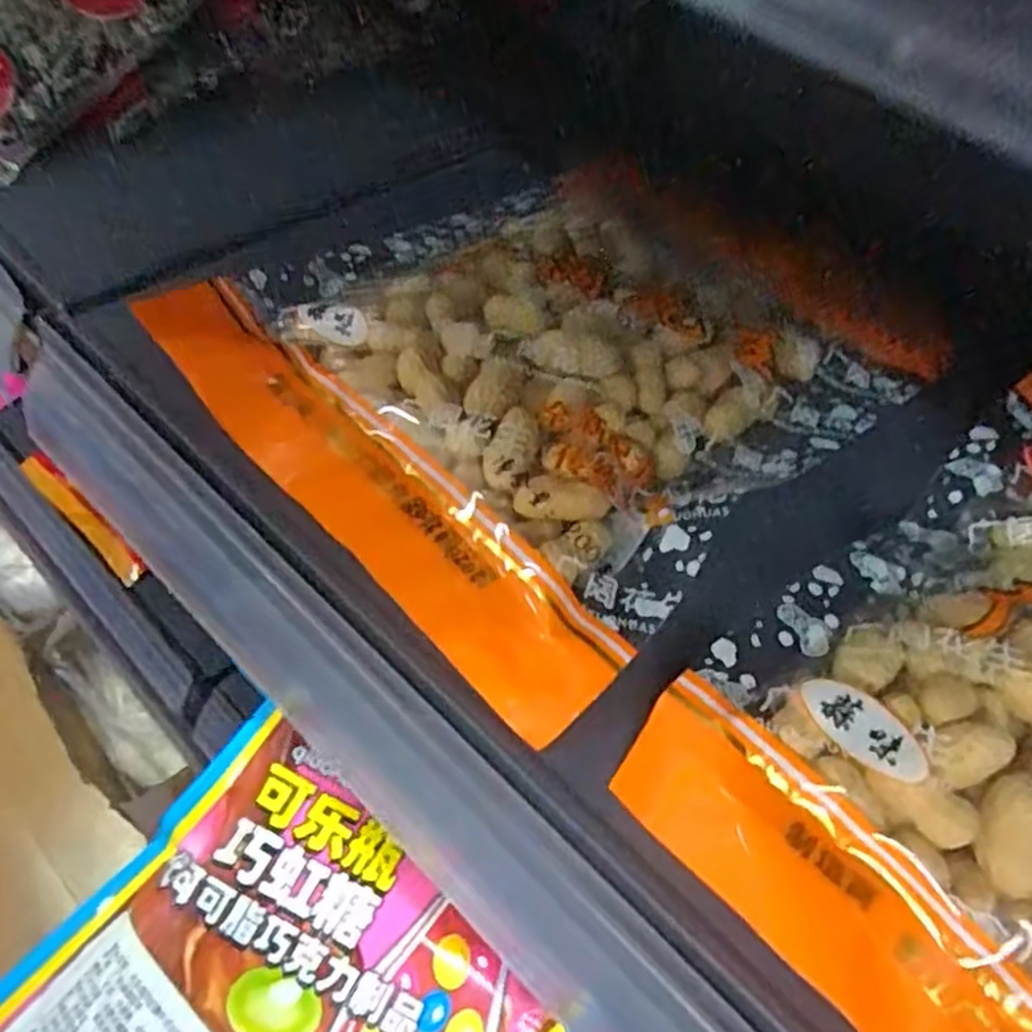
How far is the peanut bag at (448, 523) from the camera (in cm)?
29.1
